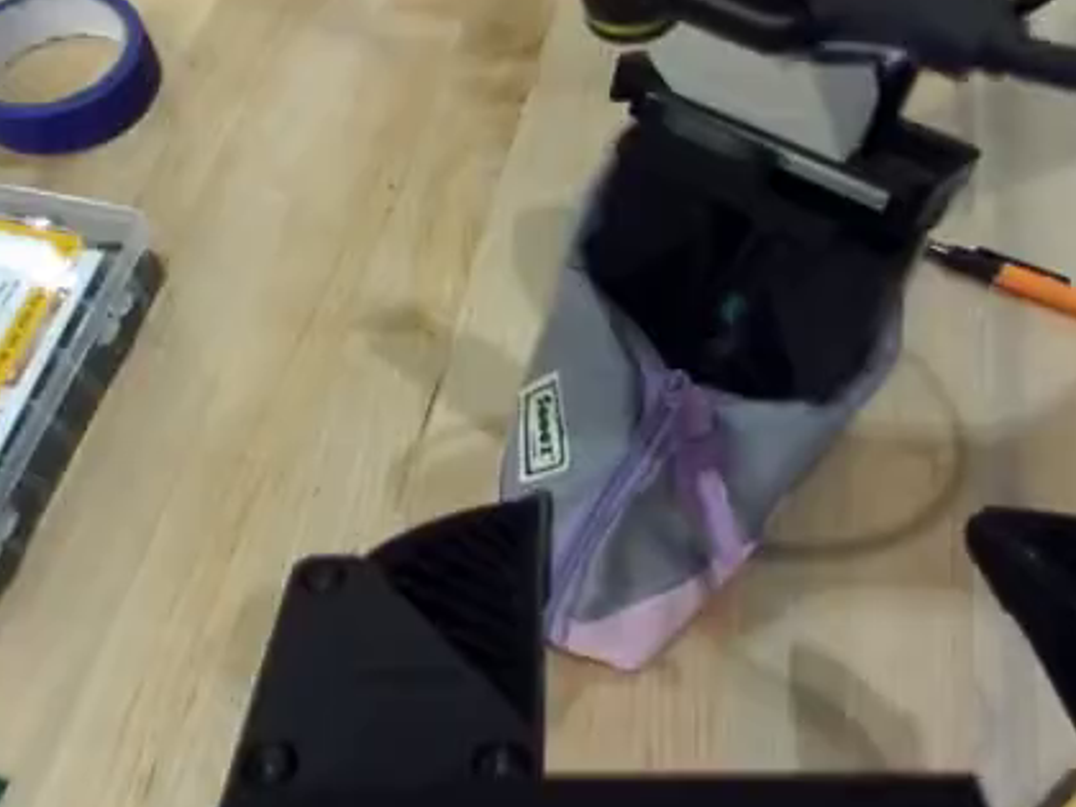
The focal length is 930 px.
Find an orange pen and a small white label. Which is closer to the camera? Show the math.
Orange pen: at (995, 270), depth ~ 42.5 cm
Small white label: at (544, 436), depth ~ 31.8 cm
Depths: 31.8 < 42.5
Closer to the camera: small white label
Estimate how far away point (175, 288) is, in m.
0.42
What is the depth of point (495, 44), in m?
0.50
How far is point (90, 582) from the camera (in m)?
0.36
